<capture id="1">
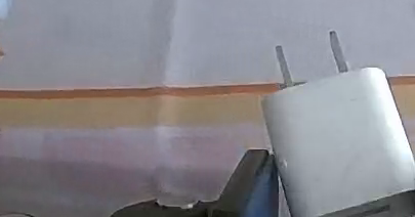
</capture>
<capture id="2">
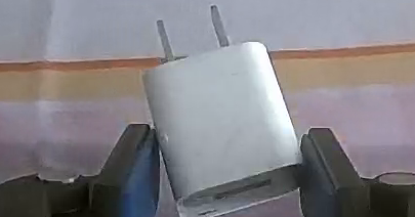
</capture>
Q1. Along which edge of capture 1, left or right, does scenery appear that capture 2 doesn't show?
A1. left

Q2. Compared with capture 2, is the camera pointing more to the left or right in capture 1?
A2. left

